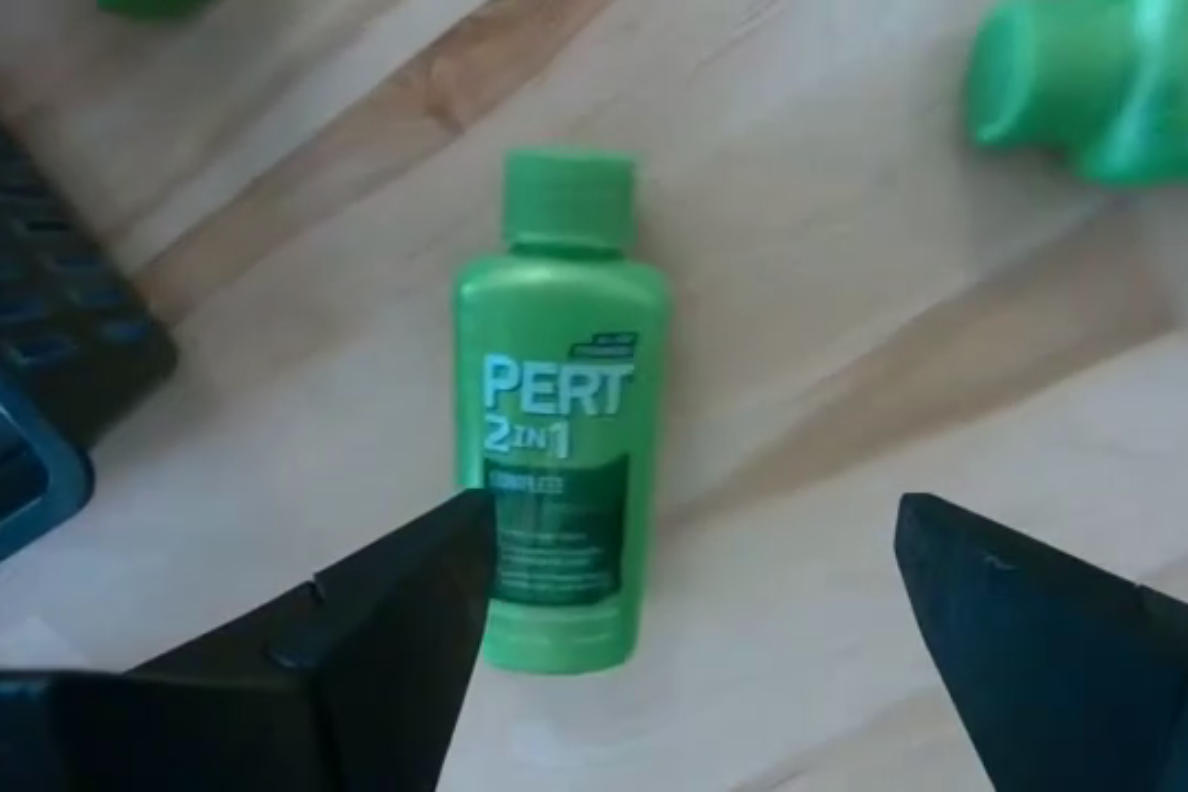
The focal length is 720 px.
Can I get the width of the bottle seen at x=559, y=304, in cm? about 3.6 cm
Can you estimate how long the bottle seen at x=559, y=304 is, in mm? about 98 mm
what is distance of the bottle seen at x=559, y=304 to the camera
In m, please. about 0.118 m
